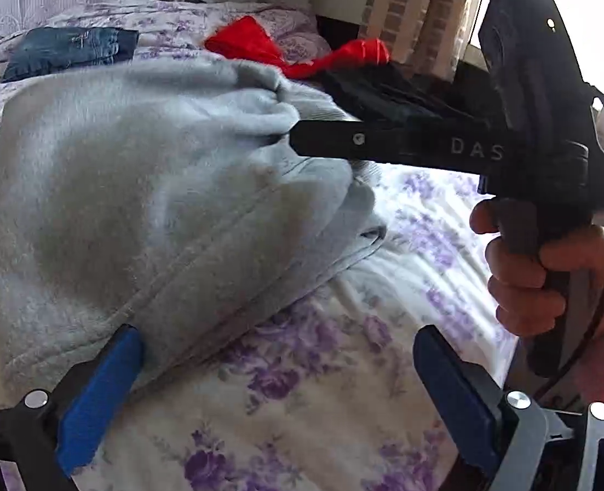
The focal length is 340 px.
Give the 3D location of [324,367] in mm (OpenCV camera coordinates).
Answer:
(11, 55, 146)

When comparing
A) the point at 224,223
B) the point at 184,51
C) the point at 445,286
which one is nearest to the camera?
the point at 224,223

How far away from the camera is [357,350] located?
15.7 cm

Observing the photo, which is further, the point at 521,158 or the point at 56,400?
the point at 521,158

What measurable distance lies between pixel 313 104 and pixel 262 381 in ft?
0.585

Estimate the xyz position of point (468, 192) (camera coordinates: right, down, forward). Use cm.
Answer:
(20.0, -6.1, 36.5)

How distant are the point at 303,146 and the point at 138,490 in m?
0.149

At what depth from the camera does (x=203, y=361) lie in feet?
0.442

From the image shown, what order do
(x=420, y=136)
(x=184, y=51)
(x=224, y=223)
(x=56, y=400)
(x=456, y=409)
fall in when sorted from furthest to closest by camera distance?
(x=184, y=51)
(x=224, y=223)
(x=420, y=136)
(x=456, y=409)
(x=56, y=400)

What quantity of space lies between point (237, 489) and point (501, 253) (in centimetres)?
15.4

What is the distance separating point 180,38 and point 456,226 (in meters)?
0.714

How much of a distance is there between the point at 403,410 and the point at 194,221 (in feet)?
0.415

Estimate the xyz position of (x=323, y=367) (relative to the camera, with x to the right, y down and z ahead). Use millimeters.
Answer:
(10, 55, 146)

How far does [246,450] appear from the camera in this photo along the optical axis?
10.8 cm

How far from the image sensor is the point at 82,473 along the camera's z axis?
0.262 ft

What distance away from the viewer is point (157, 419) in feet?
0.354

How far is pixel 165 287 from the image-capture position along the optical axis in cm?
12.4

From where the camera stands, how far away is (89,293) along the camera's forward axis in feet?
0.386

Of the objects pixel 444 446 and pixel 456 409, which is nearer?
pixel 456 409

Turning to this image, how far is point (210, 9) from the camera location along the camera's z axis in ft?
2.347

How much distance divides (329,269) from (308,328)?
40 millimetres

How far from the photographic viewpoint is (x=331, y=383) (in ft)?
0.461

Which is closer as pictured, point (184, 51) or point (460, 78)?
point (184, 51)
